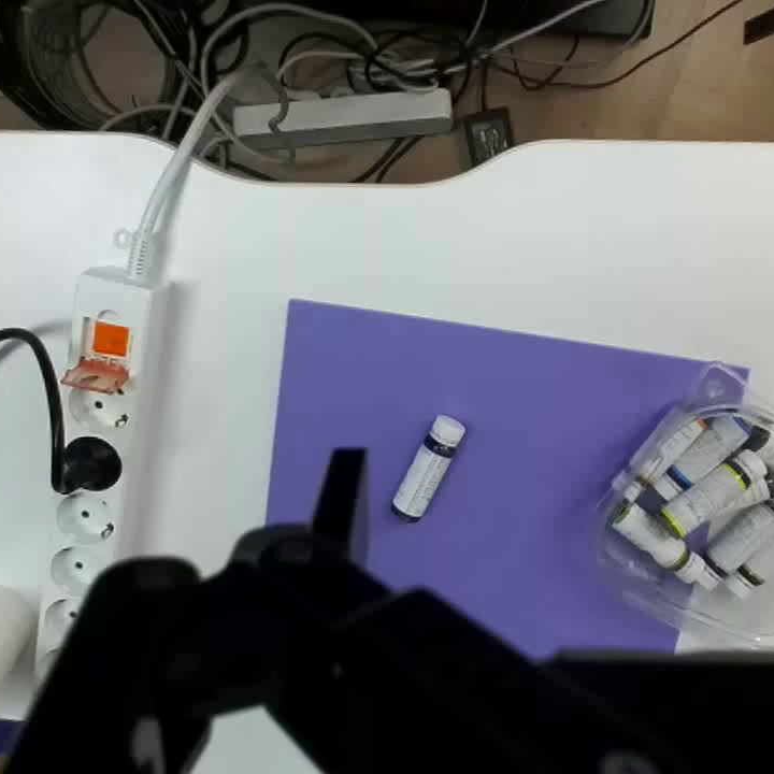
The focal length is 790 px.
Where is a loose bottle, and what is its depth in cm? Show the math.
Pixel: (428, 474)
Opposite edges: (403, 518), (453, 418)
Span in pixels = √((453 - 403)² + (518 - 418)²) = 112 px
True span ≈ 8.1 cm
Depth = focal length · true span / span in pixels = 790 · 8.1 / 112 = 57.1 cm
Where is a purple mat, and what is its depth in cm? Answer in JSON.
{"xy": [542, 528], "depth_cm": 59.2}
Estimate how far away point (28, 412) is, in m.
0.559
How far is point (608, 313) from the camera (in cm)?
54.6
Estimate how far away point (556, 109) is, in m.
1.221
